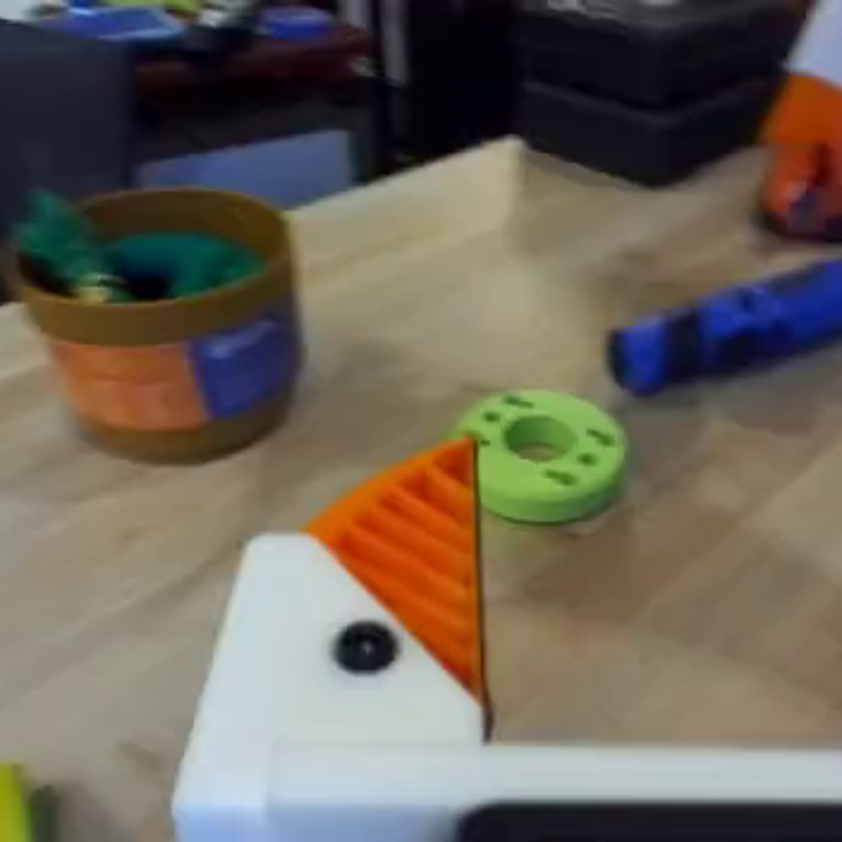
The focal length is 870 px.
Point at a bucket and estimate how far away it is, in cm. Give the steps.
Pixel: (175, 367)
Edge pixels: (60, 378), (291, 257)
Apparent size = √((291 - 60)² + (378 - 257)²) = 261 px
Real size ≈ 12.6 cm
Depth = focal length × real size / apparent size = 870 × 12.6 / 261 = 42.0 cm
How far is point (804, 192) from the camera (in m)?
0.64
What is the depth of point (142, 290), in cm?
47.2
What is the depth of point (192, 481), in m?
0.44
